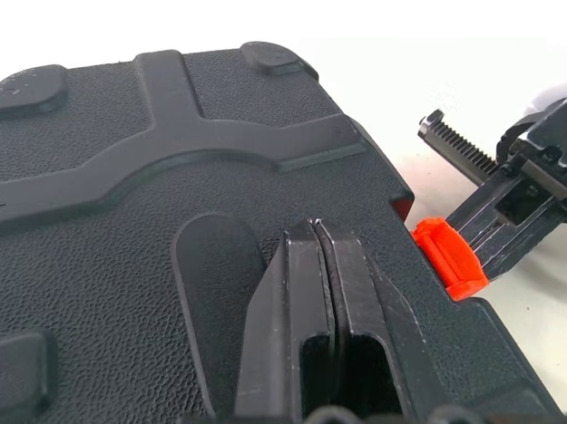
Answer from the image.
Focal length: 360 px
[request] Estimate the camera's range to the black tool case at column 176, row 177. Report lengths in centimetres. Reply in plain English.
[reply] The black tool case at column 176, row 177 lies at roughly 11.1 cm from the camera.
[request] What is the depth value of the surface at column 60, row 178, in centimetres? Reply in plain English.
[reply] The distance between the lens and the surface at column 60, row 178 is 10.3 cm.
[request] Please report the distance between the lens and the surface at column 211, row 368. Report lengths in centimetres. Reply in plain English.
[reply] The depth of the surface at column 211, row 368 is 7.9 cm.
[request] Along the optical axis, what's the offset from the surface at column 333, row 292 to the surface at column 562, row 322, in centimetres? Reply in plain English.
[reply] The extra depth of the surface at column 562, row 322 over the surface at column 333, row 292 is 8.4 cm.
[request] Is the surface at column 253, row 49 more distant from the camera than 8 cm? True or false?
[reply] True
